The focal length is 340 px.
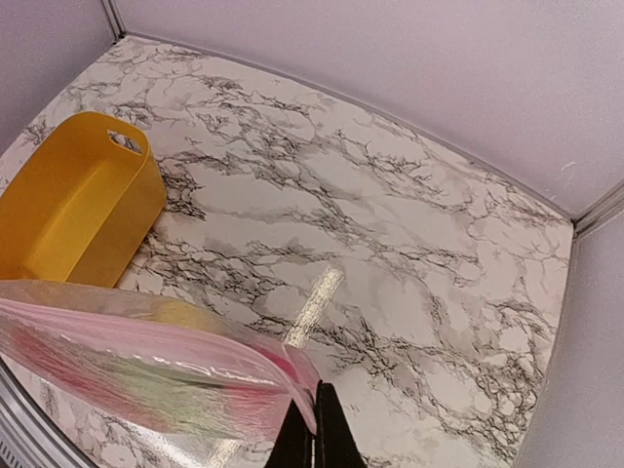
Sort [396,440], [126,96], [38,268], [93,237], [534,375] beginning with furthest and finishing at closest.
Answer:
[126,96]
[38,268]
[534,375]
[396,440]
[93,237]

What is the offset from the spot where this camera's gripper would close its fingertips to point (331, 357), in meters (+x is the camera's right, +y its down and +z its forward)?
(0.033, 0.103, 0.300)

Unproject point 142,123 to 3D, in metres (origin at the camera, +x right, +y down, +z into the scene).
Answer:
(-0.297, -0.198, 0.551)

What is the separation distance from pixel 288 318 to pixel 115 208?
248mm

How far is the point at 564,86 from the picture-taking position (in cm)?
34.6

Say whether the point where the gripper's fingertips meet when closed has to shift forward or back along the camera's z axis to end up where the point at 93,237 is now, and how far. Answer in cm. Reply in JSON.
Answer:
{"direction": "forward", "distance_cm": 23.0}

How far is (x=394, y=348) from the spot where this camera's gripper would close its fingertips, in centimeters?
33.9

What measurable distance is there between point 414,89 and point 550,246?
0.352 metres

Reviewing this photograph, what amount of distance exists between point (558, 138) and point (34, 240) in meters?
0.859

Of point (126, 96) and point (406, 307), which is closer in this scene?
point (406, 307)

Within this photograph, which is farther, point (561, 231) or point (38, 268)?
point (561, 231)

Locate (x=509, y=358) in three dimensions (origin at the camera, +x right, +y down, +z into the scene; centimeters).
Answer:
(28.8, 17.9, 38.9)

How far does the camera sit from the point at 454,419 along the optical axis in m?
0.356

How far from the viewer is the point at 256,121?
55.0cm

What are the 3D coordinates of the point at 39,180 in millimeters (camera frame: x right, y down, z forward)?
(-408, -77, 404)

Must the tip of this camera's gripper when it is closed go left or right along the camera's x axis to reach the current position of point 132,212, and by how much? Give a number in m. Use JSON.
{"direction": "left", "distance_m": 0.216}

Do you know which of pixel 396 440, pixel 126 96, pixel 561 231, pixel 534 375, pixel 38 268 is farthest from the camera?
pixel 126 96

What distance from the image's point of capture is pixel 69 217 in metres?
0.458

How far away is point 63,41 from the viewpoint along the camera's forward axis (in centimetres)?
59.0

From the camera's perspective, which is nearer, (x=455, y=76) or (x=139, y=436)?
(x=139, y=436)

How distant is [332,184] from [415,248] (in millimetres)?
153

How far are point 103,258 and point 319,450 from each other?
38.5 centimetres

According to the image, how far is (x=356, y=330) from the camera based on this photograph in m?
0.408

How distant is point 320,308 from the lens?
16.49 inches

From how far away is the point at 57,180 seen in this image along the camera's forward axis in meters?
0.437

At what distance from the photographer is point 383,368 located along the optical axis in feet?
1.270

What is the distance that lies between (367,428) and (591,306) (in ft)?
1.293
